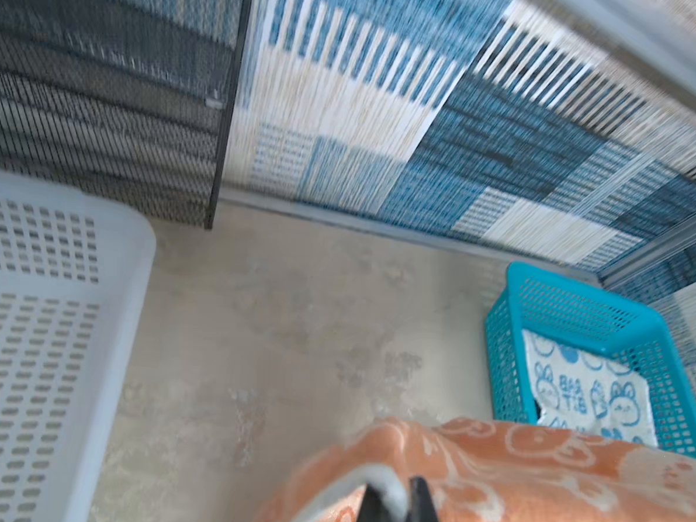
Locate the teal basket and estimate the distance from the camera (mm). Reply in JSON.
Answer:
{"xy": [499, 352], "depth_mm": 527}

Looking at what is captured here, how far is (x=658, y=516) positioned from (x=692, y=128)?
1.974 ft

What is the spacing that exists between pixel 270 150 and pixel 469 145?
0.868 feet

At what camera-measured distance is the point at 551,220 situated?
661mm

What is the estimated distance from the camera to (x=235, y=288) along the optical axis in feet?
1.594

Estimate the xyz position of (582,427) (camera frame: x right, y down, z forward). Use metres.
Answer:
(0.343, 0.228, 0.522)

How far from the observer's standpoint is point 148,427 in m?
0.389

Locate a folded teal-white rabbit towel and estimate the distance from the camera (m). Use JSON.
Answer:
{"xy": [589, 393], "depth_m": 0.561}

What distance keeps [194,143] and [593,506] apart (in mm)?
485

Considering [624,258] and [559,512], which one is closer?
[559,512]

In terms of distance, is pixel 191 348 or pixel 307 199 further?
pixel 307 199

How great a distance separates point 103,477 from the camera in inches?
14.16

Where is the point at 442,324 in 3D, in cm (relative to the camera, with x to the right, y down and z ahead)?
(14.3, 8.8, 56.8)

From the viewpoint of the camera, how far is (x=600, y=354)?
26.01 inches

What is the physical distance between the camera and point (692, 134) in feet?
1.660

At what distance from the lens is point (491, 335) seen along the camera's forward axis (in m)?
0.564

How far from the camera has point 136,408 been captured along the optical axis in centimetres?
39.3

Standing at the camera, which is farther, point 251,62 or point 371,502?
point 251,62

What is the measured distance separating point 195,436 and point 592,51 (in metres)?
0.569
